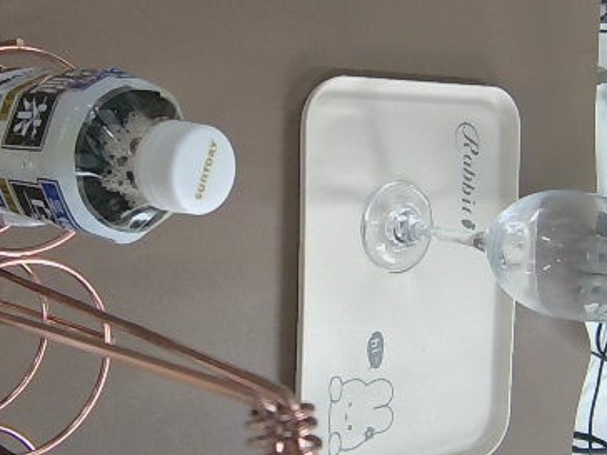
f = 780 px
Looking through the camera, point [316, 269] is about 554 mm away.
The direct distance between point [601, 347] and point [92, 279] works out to 692 mm.
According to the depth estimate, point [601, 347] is 949 mm from the camera.
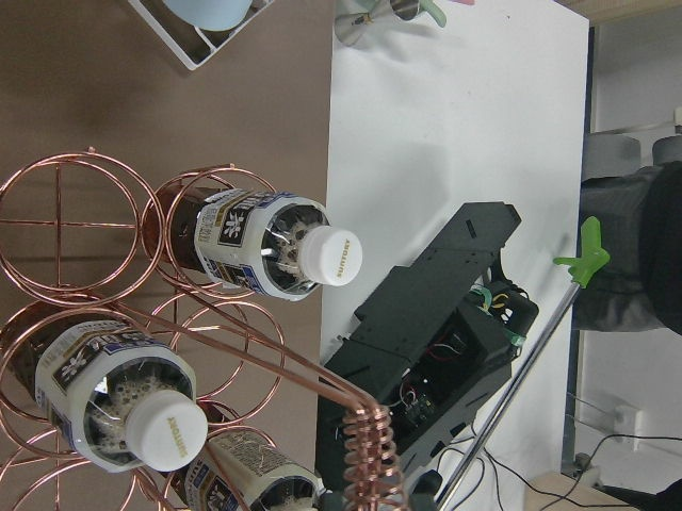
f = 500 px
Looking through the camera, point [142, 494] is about 446 mm away.
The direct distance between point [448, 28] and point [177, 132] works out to 517 mm.
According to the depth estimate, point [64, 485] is 410 mm from the camera.
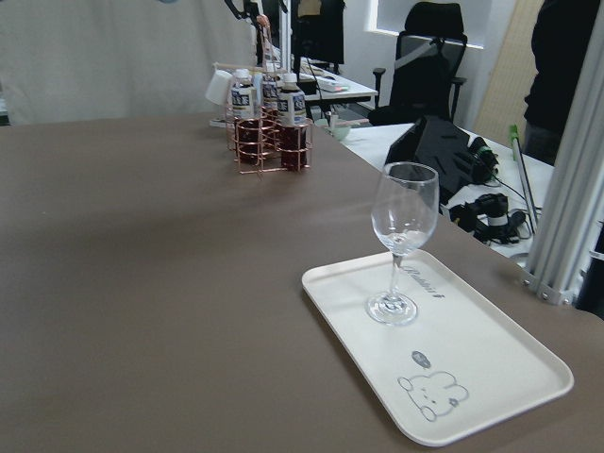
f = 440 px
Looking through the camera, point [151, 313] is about 567 mm away.
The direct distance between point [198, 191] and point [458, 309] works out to 548 mm.
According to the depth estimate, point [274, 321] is 556 mm from the camera.
